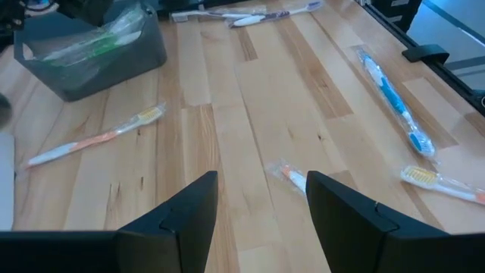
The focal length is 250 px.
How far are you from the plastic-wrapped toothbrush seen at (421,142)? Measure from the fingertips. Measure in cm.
roughly 23.7 cm
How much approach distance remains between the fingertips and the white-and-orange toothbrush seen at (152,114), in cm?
roughly 21.9 cm
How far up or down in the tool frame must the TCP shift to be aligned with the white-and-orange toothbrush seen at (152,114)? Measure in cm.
2.4 cm down
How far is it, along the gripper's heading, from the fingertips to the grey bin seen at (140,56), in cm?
roughly 31.3 cm
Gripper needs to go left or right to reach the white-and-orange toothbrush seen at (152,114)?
left
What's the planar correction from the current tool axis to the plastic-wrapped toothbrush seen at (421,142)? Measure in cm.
18.1 cm right / 3.8 cm down
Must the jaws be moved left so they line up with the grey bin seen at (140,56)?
yes
